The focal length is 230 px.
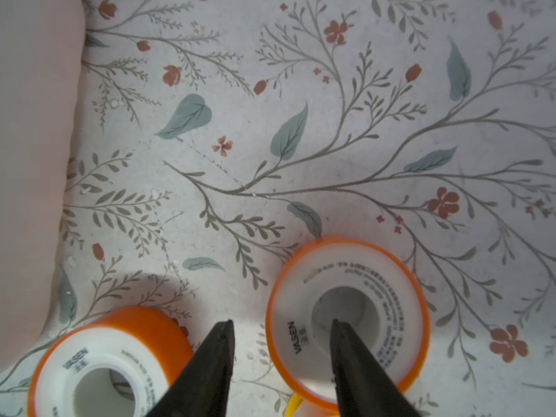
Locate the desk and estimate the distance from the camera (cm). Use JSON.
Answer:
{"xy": [311, 108], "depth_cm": 13.1}

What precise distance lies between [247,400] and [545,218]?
0.19 m

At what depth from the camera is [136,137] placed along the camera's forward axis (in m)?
0.14

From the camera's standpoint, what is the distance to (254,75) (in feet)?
0.44

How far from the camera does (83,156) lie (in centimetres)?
14.0

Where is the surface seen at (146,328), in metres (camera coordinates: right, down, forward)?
(-0.066, 0.056, 0.120)

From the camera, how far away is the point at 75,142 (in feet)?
0.46

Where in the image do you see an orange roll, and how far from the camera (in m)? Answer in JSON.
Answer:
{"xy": [396, 307], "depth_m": 0.099}

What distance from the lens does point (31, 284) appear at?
121 mm

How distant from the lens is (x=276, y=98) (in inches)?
5.21

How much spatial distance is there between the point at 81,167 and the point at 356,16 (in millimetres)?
180

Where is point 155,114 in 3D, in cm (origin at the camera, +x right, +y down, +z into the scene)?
(-7.2, -5.1, 13.7)

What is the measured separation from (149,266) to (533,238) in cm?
21.2

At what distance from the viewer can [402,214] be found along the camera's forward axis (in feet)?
0.42

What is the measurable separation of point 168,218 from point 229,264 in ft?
0.14

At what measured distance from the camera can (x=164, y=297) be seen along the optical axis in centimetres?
13.6
